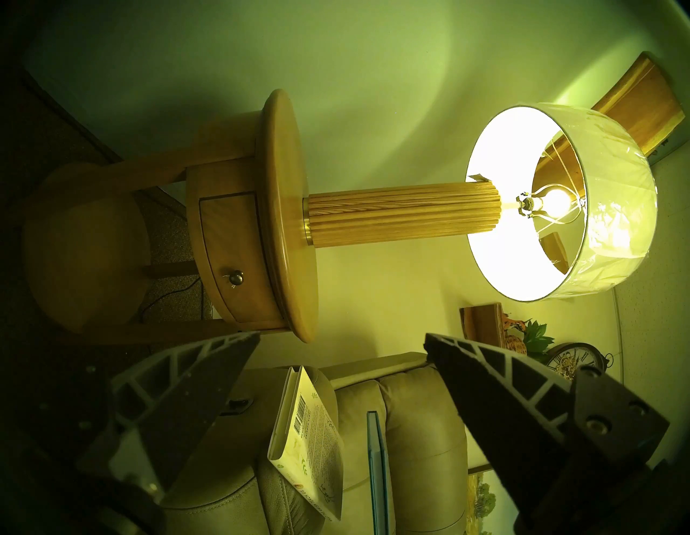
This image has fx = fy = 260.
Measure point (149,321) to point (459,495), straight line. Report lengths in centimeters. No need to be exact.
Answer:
119 cm
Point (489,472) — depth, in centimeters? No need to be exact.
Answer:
115 cm
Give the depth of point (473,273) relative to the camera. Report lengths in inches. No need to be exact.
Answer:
55 in
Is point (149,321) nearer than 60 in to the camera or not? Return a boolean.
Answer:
True
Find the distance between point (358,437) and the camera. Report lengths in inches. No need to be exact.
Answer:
27 in
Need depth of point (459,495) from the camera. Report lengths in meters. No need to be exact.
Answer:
0.74 m
